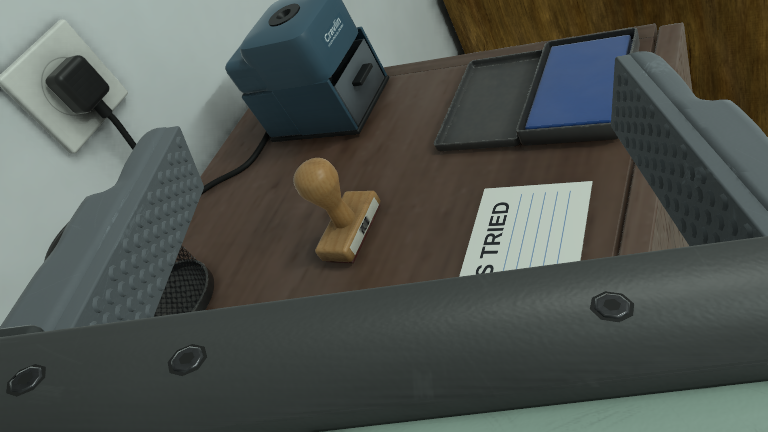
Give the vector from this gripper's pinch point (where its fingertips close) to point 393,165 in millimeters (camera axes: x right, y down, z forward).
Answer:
(5, -19, 356)

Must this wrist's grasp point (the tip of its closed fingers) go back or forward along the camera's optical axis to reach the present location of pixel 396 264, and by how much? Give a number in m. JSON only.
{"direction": "forward", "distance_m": 0.277}

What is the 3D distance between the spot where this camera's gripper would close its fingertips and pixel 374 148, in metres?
0.386

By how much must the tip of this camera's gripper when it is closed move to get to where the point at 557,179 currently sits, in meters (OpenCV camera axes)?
(0.117, -0.001, 0.265)

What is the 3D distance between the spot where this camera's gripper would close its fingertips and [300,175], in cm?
27.6

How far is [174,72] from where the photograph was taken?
0.642 m

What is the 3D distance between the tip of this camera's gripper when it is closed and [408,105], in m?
0.414

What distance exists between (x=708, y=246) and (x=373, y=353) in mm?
43

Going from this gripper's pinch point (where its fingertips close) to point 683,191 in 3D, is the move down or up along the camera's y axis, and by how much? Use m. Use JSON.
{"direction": "down", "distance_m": 0.019}

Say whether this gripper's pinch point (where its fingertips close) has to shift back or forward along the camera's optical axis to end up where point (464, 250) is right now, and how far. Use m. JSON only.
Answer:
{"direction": "forward", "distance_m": 0.258}

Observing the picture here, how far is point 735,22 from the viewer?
0.958 m

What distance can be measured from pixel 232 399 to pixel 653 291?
4.9cm

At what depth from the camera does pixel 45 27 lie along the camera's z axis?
1.737ft

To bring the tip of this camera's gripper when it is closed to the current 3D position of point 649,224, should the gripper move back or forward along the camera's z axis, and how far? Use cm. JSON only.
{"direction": "forward", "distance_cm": 21.1}

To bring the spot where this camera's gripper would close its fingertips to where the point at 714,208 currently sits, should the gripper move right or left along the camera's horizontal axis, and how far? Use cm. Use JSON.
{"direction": "right", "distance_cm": 5.5}

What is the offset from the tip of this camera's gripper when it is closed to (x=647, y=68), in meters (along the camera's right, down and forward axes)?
(0.057, -0.010, -0.020)

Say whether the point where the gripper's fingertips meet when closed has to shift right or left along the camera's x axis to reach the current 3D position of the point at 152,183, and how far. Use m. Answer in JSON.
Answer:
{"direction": "left", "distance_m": 0.056}

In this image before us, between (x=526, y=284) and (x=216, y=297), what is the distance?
45.7cm

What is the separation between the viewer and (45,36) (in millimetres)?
521

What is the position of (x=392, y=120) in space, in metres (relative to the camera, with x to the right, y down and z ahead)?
(0.008, -0.087, 0.563)
